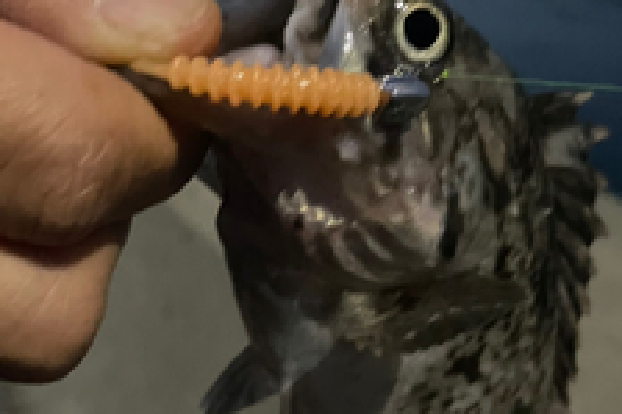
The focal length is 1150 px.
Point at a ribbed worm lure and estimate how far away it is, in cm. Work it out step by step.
Pixel: (276, 87)
Endpoints: (131, 68), (409, 93)
Size in pixels = √((409 - 131)² + (93 - 68)²) = 279 px
Actual size ≈ 3.7 cm
Distance from the camera = focal length × actual size / size in pixels = 1150 × 3.7 / 279 = 15.3 cm
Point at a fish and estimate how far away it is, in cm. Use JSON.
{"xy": [404, 304], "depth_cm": 20.8}
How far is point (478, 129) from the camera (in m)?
0.20
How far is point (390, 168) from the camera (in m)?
0.19
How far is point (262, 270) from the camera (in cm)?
20.4
